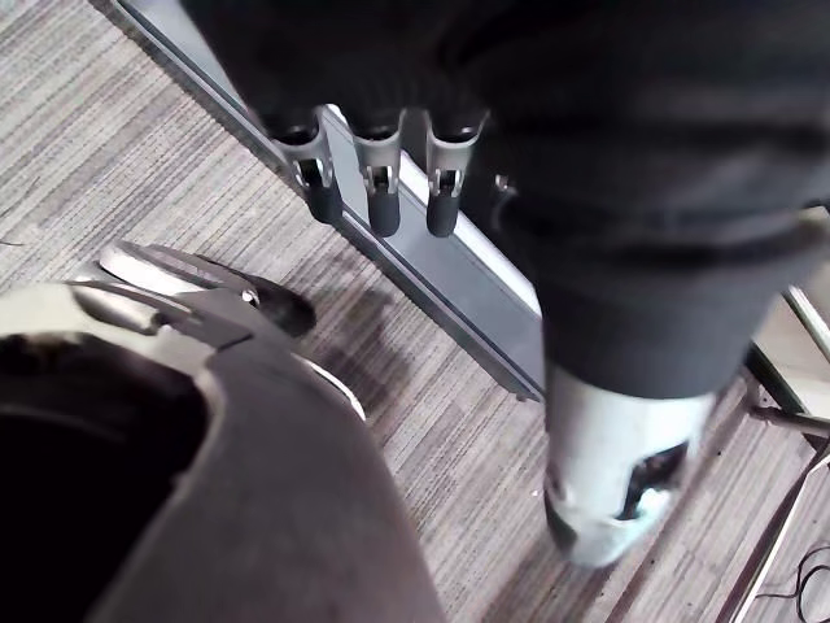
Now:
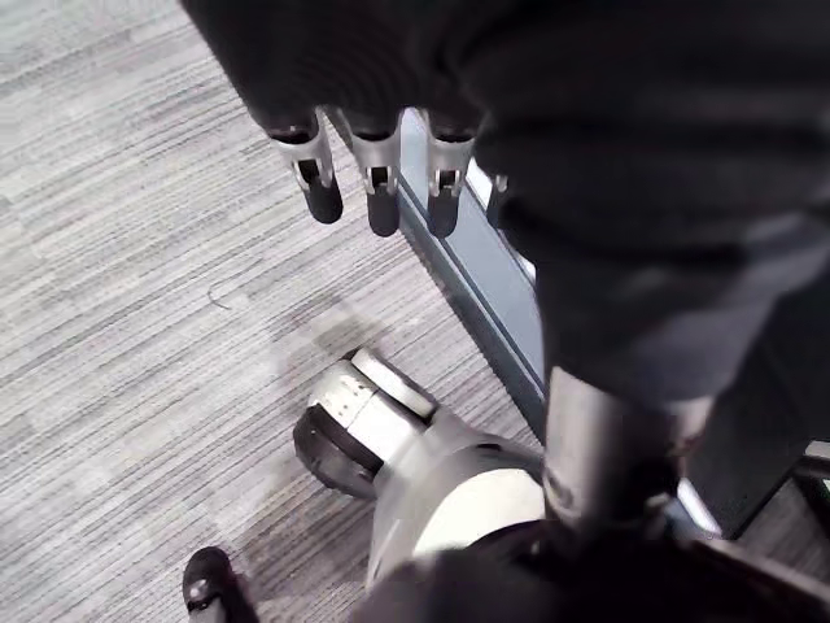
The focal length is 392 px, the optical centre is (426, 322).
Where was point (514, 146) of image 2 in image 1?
on the gripper
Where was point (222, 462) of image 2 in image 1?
hidden
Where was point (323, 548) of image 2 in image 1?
hidden
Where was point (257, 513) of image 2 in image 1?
hidden
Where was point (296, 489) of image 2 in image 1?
hidden
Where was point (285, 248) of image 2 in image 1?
[66, 159]
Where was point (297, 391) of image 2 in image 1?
hidden
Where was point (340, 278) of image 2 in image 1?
[146, 180]
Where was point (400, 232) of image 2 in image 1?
[204, 112]
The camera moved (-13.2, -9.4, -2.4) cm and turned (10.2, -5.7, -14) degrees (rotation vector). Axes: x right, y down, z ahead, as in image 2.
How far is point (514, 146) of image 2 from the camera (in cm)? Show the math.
Match in image 1: it moves with the camera, so can't triangulate
Estimated depth ≈ 6.1 cm
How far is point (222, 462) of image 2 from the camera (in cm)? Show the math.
Match in image 1: hidden, so can't triangulate
Estimated depth ≈ 52.5 cm
